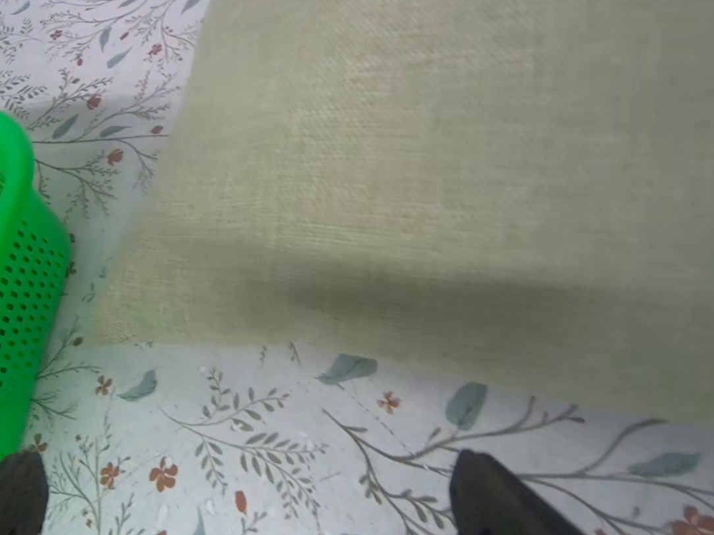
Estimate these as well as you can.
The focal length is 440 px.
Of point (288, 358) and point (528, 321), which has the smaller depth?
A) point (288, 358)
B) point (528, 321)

B

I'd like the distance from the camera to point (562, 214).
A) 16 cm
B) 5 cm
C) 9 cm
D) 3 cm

A

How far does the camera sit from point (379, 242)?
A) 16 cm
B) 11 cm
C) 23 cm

A

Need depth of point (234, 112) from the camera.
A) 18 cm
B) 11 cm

A

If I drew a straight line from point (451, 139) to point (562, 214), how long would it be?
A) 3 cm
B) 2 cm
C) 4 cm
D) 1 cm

C

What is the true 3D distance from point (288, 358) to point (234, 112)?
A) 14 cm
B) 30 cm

A

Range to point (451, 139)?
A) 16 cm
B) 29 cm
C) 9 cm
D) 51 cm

A

